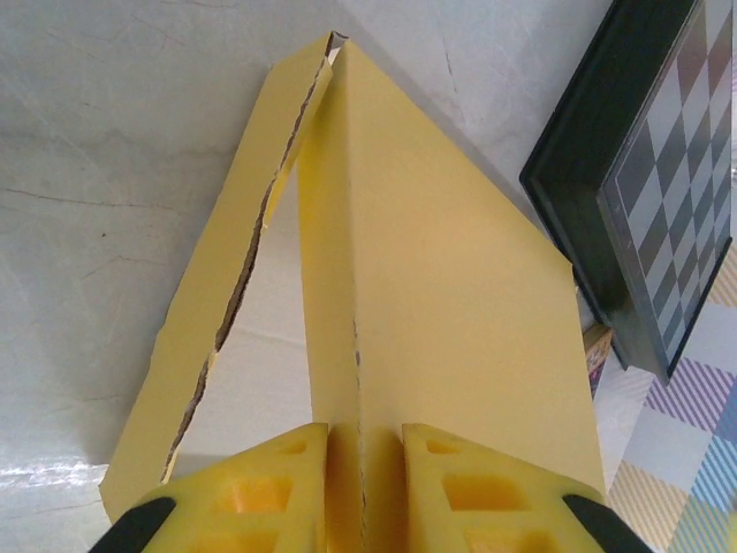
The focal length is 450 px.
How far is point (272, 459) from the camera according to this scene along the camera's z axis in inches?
2.93

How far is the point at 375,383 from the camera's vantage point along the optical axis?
0.089 meters

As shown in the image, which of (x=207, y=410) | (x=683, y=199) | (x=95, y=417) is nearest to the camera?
(x=95, y=417)

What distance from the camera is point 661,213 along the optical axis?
0.298 meters

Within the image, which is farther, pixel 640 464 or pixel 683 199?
pixel 640 464

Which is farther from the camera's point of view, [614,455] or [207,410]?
[614,455]

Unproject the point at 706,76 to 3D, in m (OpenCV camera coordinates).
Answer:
(0.219, -0.128, 0.284)

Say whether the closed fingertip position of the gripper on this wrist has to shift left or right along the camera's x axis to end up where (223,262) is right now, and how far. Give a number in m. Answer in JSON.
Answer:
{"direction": "left", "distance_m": 0.035}

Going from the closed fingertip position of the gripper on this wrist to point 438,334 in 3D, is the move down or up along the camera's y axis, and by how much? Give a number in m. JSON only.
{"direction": "up", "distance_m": 0.021}

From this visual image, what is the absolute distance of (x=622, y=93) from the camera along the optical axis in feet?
0.774

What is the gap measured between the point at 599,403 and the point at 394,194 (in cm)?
44.9

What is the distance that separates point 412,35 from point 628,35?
0.158 m

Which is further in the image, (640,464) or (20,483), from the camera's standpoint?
(640,464)

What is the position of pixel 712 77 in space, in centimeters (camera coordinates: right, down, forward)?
(22.9, -13.1, 29.2)

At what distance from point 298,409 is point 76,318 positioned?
0.091 metres

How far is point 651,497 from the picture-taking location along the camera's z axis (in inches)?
25.15

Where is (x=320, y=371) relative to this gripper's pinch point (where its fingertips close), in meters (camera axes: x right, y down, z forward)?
(-0.010, -0.015, 0.003)

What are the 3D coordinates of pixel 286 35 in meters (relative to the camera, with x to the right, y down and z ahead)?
(-0.023, -0.074, 0.137)

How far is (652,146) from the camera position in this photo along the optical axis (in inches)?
9.99

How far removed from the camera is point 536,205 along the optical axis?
262 millimetres

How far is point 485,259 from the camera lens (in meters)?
0.153

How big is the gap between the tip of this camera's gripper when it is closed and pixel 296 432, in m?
0.017

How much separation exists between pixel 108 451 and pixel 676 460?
2.453ft

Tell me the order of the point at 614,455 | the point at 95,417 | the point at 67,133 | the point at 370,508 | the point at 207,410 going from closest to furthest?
1. the point at 370,508
2. the point at 67,133
3. the point at 95,417
4. the point at 207,410
5. the point at 614,455

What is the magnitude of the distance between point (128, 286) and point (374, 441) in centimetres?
8.5

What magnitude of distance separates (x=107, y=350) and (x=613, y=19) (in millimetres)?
305

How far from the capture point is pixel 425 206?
0.124 meters
